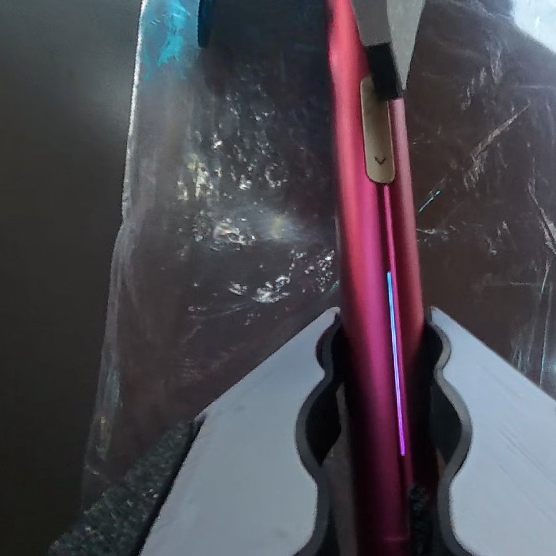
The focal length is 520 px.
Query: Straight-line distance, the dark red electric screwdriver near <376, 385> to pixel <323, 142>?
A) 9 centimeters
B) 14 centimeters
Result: A) 9 centimeters
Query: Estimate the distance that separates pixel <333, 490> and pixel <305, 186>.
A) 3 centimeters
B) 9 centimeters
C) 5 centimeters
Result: B) 9 centimeters
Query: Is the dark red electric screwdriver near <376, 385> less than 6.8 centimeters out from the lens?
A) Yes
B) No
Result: B) No
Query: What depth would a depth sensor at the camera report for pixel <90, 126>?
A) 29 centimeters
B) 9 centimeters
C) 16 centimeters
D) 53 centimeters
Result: C) 16 centimeters
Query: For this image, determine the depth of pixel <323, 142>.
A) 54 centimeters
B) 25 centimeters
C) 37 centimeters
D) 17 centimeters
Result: D) 17 centimeters
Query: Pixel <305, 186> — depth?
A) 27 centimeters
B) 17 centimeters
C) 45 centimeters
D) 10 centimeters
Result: B) 17 centimeters
